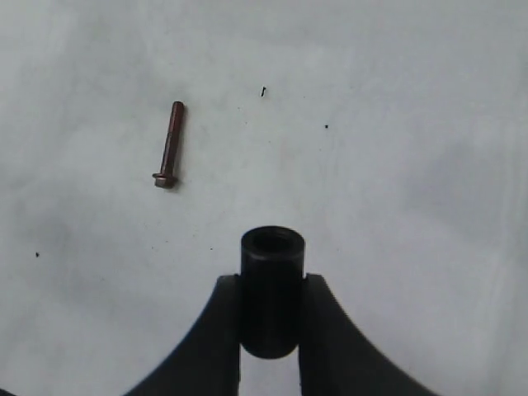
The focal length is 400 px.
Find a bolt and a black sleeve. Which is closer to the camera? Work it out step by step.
Bolt: pixel (169, 144), depth: about 33.0 cm
Black sleeve: pixel (272, 256), depth: about 10.4 cm
Compare the depths: 10.4 < 33.0
Closer: black sleeve
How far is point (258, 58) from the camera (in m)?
0.332
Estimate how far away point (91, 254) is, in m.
0.344
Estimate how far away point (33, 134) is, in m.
0.378
